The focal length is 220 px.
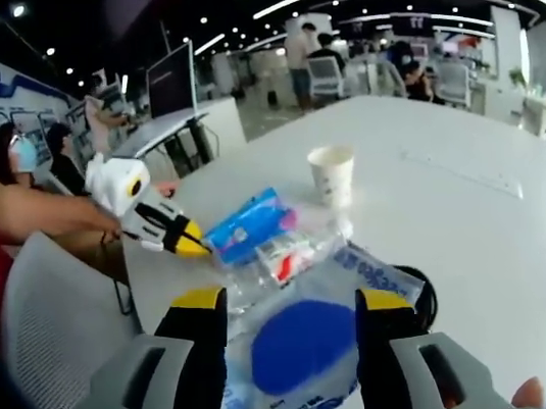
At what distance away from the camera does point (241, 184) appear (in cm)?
47.2

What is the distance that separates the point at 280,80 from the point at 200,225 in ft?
13.972

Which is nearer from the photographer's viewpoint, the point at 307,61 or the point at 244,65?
the point at 307,61

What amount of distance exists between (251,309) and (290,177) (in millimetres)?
294

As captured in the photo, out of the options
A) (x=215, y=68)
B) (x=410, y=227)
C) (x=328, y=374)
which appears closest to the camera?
(x=328, y=374)

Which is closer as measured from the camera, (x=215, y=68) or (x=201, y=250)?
(x=201, y=250)

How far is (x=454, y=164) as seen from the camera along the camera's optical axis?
33.8 cm

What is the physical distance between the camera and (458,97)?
1.691 meters

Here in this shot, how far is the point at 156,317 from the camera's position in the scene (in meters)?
0.238

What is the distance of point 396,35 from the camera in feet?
6.373

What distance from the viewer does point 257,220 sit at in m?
0.291

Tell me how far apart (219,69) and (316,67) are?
2717mm

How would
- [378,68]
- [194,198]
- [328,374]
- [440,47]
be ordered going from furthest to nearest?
[378,68] → [440,47] → [194,198] → [328,374]

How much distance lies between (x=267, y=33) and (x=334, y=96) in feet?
8.941

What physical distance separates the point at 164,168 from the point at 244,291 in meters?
1.605

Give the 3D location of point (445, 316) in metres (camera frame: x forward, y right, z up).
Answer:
(0.150, 0.177, -0.122)

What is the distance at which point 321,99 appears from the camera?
262.0cm

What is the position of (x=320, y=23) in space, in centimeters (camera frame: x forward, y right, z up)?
(265.9, 75.3, 305.8)

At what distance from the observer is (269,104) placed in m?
4.258

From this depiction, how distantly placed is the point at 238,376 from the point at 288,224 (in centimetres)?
20.6

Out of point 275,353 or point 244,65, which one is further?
point 244,65

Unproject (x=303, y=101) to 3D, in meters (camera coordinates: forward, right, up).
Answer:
(3.000, 0.448, 1.561)

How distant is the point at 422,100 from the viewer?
1.655 meters
